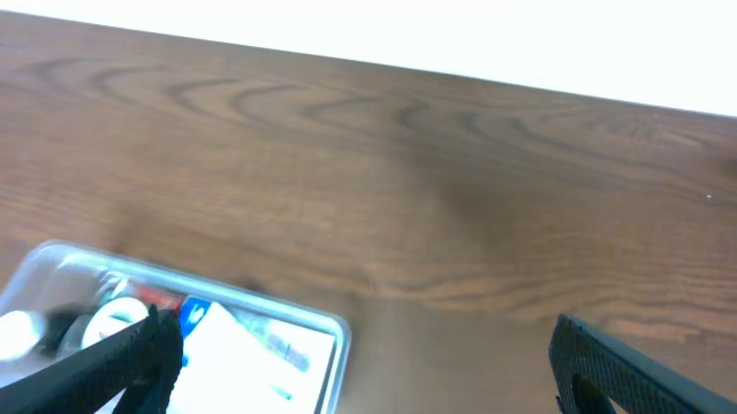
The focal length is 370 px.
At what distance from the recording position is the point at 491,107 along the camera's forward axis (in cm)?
56.3

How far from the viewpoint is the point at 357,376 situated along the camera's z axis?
0.420 m

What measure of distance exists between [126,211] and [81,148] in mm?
119

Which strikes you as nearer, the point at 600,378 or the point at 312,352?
the point at 600,378

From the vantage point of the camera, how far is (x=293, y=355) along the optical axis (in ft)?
1.295

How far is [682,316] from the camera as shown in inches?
18.24

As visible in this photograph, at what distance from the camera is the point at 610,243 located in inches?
19.45

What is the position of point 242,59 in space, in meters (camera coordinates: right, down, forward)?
(-0.188, -0.225, 0.571)

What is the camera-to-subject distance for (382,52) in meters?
0.550

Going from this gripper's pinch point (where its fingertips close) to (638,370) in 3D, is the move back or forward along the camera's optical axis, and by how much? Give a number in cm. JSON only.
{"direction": "back", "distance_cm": 2.8}

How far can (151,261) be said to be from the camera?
454mm

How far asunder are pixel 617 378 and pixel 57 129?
2.173 feet

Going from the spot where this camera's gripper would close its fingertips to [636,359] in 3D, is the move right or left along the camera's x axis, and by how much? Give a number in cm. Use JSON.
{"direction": "right", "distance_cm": 5.1}

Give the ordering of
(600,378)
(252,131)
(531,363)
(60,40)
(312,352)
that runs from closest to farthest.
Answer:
(600,378)
(312,352)
(531,363)
(252,131)
(60,40)

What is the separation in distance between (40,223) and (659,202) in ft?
2.698

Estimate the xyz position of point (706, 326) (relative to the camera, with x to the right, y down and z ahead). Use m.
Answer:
(0.424, 0.150, 0.461)

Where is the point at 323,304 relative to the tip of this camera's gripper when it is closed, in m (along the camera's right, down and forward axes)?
(-0.050, 0.083, 0.352)

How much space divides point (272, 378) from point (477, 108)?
0.455 meters

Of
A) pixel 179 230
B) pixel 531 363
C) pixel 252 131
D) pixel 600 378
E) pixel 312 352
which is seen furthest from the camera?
pixel 252 131

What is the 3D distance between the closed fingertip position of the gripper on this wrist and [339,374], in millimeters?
360

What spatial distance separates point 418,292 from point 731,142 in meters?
0.543

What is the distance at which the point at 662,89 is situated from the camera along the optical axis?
546 millimetres

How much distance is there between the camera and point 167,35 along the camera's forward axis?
57.8 centimetres

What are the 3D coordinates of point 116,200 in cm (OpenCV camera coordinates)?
(-32.1, -0.6, 47.9)

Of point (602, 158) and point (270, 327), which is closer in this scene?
point (270, 327)

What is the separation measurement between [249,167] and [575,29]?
0.461 metres

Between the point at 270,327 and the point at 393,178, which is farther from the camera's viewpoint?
the point at 393,178
